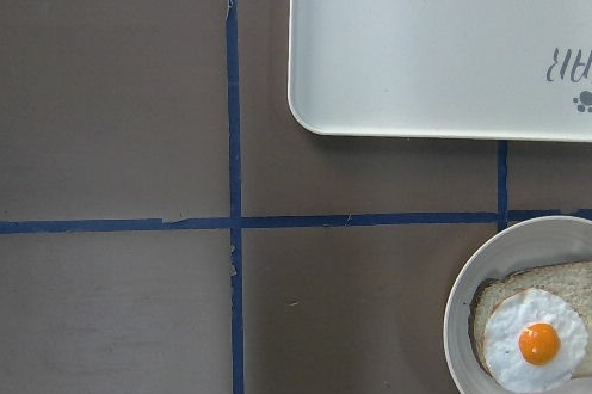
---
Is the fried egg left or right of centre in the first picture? Right
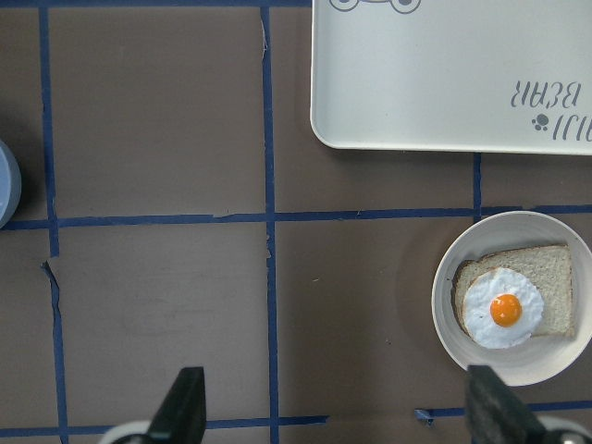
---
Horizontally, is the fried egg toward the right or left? Right
